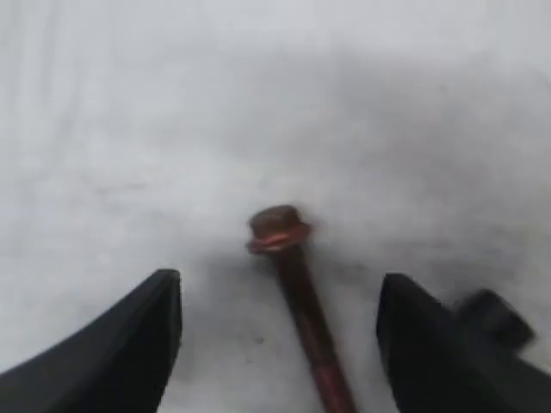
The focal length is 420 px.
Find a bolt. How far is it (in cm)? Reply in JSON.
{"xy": [280, 232], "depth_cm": 12.1}
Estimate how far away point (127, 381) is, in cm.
8.2
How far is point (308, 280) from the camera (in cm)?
12.8
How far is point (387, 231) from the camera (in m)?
0.138
